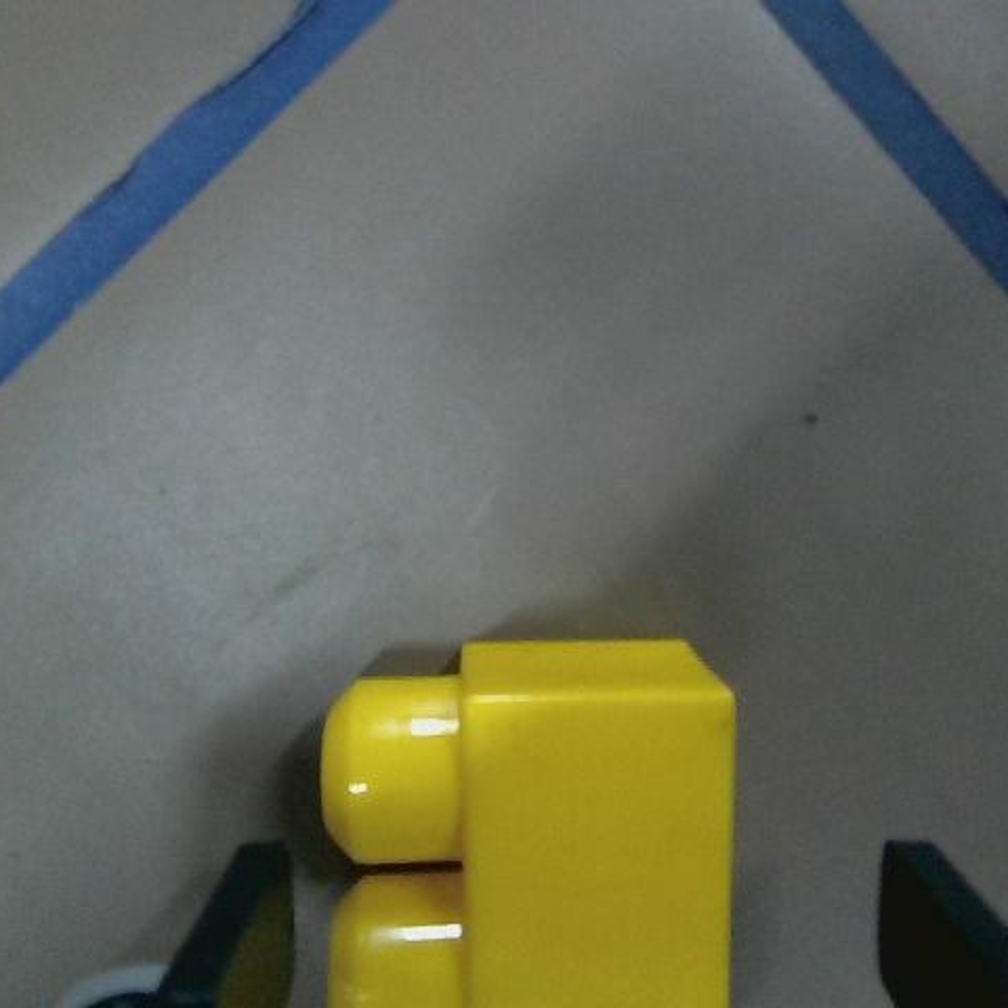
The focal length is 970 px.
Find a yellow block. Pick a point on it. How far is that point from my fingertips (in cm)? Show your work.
Where the fingertips would meet: pixel (593, 856), depth: about 16.0 cm
Yellow block: pixel (576, 786), depth: about 13.1 cm
Ahead = object depth - fingertip depth = 13.1 - 16.0 = -2.9 cm
Right of the fingertips: about -0.4 cm
Down from the fingertips: about -2.0 cm
Distance = sqrt(ahead^2 + right^2 + down^2) = sqrt((-2.9)^2 + (-0.4)^2 + (-2.0)^2) = 3.5 cm
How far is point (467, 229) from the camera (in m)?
0.15
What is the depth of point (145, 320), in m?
0.15
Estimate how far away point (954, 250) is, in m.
0.16
